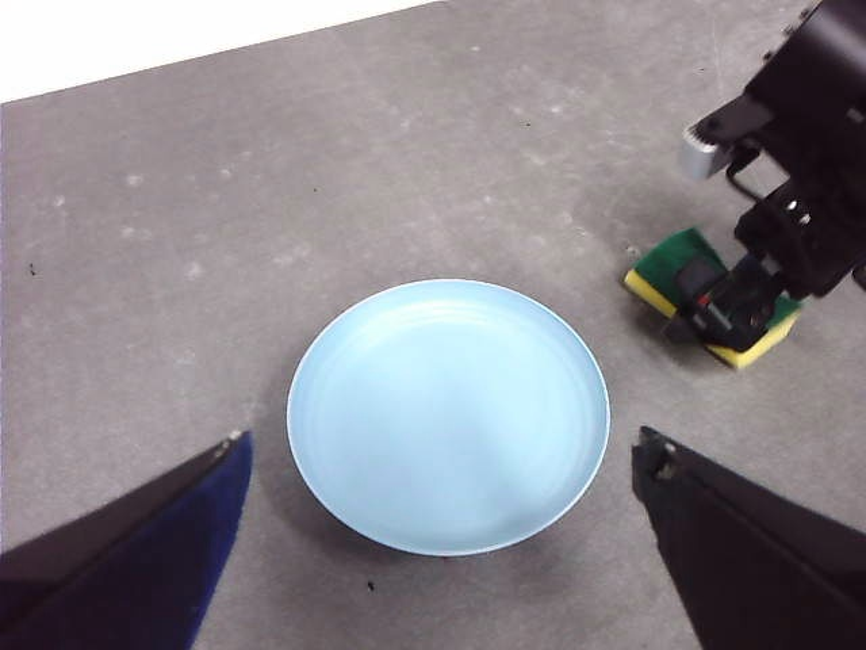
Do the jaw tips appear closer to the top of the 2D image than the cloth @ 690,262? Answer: No.
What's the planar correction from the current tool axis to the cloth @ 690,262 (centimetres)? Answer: It's 16.2 centimetres to the right and 3.0 centimetres down.
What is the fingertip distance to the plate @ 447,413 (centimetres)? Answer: 27.0 centimetres, roughly.
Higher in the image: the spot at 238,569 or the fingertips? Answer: The fingertips are higher in the image.
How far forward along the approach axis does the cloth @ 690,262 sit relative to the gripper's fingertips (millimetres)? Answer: Close to 279 millimetres.
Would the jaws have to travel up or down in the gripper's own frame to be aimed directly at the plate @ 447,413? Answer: It's down.
